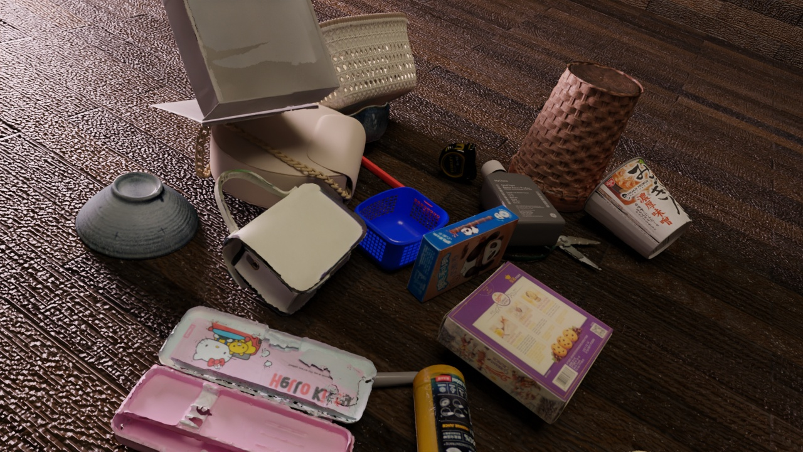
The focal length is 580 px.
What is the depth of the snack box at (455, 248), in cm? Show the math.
Endpoints: (410, 275), (517, 223)
True size ≈ 15.0 cm
Apparent size = sqrt((517 - 410)^2 + (275 - 223)^2) = 119 px
Distance = focal length * true size / apparent size = 580 * 15.0 / 119 = 73.1 cm
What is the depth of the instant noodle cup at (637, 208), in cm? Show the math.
Endpoints: (606, 176), (665, 249)
True size ≈ 14.7 cm
Apparent size = sqrt((665 - 606)^2 + (249 - 176)^2) = 94 px
Distance = focal length * true size / apparent size = 580 * 14.7 / 94 = 90.7 cm
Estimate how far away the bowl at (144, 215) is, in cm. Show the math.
Endpoints: (75, 221), (198, 221)
True size ≈ 14.7 cm
Apparent size = 198 - 75 = 123 px
Distance = focal length * true size / apparent size = 580 * 14.7 / 123 = 69.3 cm
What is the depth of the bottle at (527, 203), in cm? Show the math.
Endpoints: (484, 163), (551, 246)
True size ≈ 16.2 cm
Apparent size = sqrt((551 - 484)^2 + (246 - 163)^2) = 107 px
Distance = focal length * true size / apparent size = 580 * 16.2 / 107 = 87.8 cm
